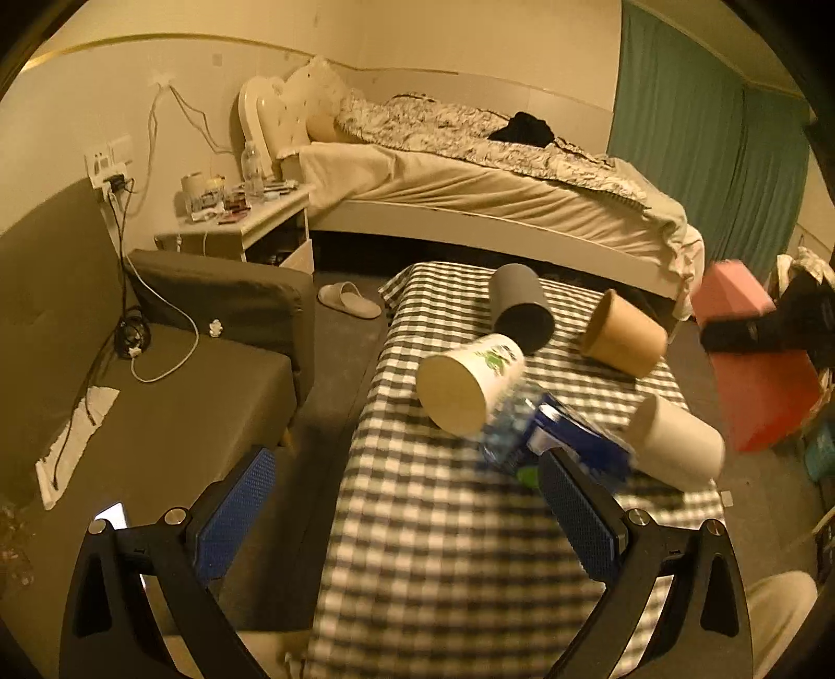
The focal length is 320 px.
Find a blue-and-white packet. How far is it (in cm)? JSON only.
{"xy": [553, 433], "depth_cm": 19.5}
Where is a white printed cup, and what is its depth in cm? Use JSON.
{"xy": [470, 381], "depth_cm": 22.4}
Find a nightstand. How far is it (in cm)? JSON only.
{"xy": [246, 224], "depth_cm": 73.2}
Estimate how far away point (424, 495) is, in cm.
22.4
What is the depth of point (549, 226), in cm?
108.5
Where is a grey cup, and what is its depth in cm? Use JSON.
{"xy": [520, 305], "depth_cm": 30.7}
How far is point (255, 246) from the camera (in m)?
0.948
